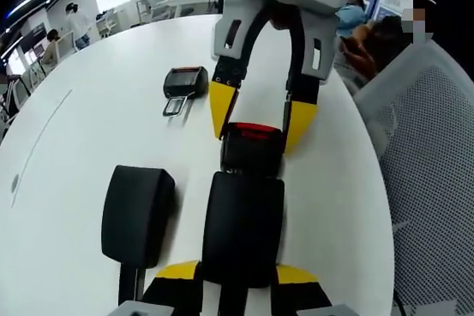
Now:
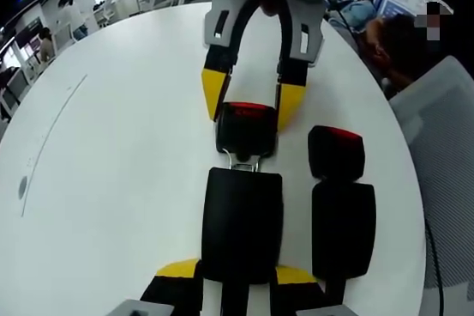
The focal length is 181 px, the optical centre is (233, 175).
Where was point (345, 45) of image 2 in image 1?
hidden
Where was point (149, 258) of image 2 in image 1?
[85, 236]
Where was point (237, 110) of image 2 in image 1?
moved
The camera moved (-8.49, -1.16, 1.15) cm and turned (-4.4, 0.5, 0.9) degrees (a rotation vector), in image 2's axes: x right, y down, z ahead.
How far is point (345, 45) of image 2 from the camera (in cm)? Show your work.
Match in image 1: hidden, so can't triangulate
Depth by eye ≈ 27.9 cm
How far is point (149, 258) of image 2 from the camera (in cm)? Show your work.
Match in image 1: (85, 236)
Lens distortion: too large to triangulate
Depth by eye ≈ 12.5 cm
